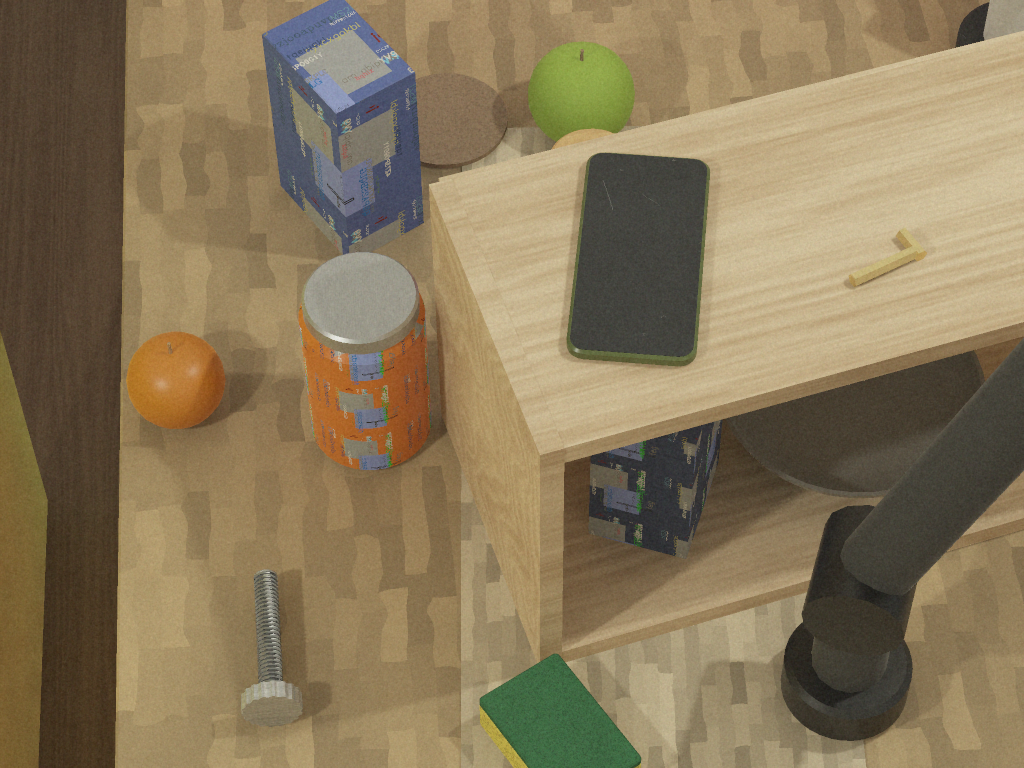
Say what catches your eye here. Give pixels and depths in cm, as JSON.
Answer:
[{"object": "box", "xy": [345, 126], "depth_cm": 170.2}, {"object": "phone", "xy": [639, 260], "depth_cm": 149.1}]

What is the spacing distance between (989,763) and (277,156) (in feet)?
2.196

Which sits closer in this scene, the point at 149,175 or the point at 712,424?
the point at 712,424

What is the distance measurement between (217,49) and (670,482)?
58.5 centimetres

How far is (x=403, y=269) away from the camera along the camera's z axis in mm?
1625

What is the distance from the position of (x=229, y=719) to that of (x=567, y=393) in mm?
329

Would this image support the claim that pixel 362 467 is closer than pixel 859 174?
No

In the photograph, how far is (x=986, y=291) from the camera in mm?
1485

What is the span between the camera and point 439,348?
1663mm

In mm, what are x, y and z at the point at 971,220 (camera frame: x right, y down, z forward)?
(277, -98, 1518)

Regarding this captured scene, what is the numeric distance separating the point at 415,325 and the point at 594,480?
5.98 inches

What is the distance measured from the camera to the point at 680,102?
1.904m

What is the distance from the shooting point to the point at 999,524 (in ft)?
5.426

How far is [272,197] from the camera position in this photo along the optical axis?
72.88 inches

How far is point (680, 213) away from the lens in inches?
59.55

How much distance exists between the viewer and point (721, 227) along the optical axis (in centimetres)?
151.7

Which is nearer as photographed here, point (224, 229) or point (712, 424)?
point (712, 424)

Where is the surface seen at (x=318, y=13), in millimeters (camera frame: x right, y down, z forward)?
(-134, -256, 1742)
